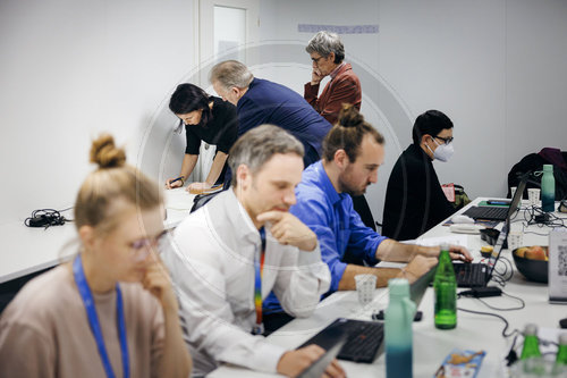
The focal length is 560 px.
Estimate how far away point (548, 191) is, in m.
2.889
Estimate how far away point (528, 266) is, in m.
1.652
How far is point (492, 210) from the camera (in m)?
2.883
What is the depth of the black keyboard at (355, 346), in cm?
119.3
